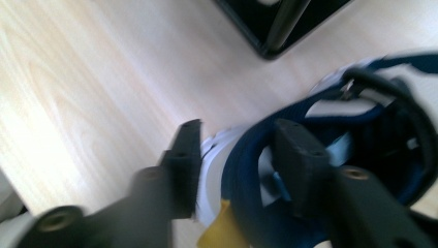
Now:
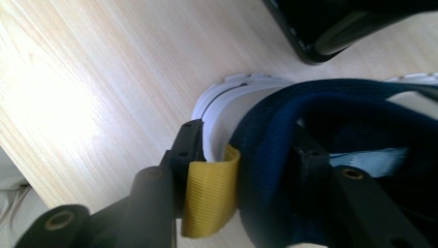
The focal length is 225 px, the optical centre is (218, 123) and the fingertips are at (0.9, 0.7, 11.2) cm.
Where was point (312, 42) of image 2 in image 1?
[265, 39]
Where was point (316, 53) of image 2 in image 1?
[271, 48]
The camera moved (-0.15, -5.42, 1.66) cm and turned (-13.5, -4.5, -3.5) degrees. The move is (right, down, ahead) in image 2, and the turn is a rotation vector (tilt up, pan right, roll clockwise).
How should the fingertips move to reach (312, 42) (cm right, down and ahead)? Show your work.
Same point in image 1: (265, 39)
Lens distortion: small
Without the rotation = (265, 39) rotated by (13.5, 4.5, 3.5) degrees = (299, -27)
Disparity in y = -27 - 42 = -69 px
Pixels from centre = -27 - 123 = -150 px
Depth = (focal length * move down - pixels from centre * move ahead) / disparity = (225 * (-5.42) - (-150) * 1.66) / (-69) = (-1219.5 - (-249)) / (-69) = -970.5 / (-69) = 14.1 cm
Right of the camera = (x - centre x) * depth / focal length = (312 - 218) * 14.1 / 225 = 5.9 cm
Down from the camera = (y - centre y) * depth / focal length = (42 - 123) * 14.1 / 225 = -5.1 cm
Offset = (right, down, depth) - fingertips = (5.9, -5.1, 14.1) - (0.9, 0.7, 11.2) = (5.0, -5.8, 2.9) cm
Would closing now pinch that exact spot? no
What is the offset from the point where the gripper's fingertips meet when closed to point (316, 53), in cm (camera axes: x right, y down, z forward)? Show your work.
Same point in image 1: (271, 48)
Lens distortion: small
Without the rotation = (271, 48) rotated by (13.5, 4.5, 3.5) degrees = (305, -15)
Disparity in y = -15 - 53 = -68 px
Pixels from centre = -15 - 123 = -138 px
Depth = (focal length * move down - pixels from centre * move ahead) / disparity = (225 * (-5.42) - (-138) * 1.66) / (-68) = (-1219.5 - (-229.08)) / (-68) = -990.42 / (-68) = 14.6 cm
Right of the camera = (x - centre x) * depth / focal length = (316 - 218) * 14.6 / 225 = 6.4 cm
Down from the camera = (y - centre y) * depth / focal length = (53 - 123) * 14.6 / 225 = -4.5 cm
Offset = (right, down, depth) - fingertips = (6.4, -4.5, 14.6) - (0.9, 0.7, 11.2) = (5.5, -5.2, 3.4) cm
Would closing now pinch that exact spot? no
